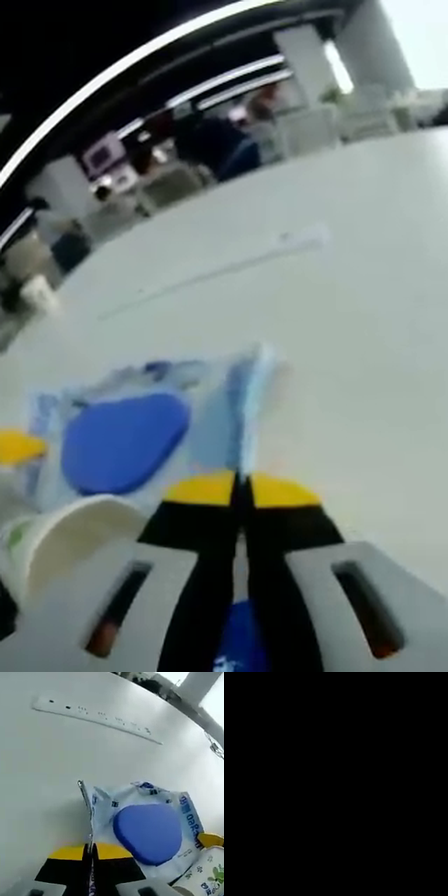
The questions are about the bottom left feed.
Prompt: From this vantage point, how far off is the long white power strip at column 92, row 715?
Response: approx. 0.268 meters

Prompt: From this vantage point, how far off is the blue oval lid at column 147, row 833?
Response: approx. 0.156 meters

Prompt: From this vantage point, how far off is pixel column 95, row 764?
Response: approx. 0.196 meters

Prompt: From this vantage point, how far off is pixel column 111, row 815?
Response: approx. 0.152 meters

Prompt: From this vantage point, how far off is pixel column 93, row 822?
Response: approx. 0.138 meters

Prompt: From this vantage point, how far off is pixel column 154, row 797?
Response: approx. 0.205 meters

